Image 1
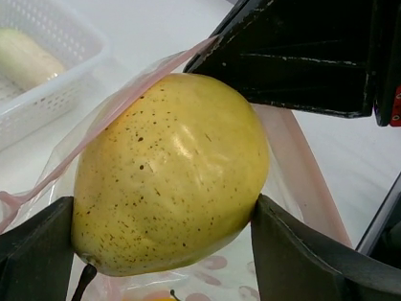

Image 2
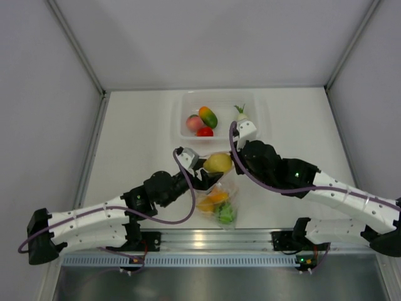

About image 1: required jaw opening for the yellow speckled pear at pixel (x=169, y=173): 0.057 meters.
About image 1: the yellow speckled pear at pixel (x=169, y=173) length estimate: 0.081 meters.
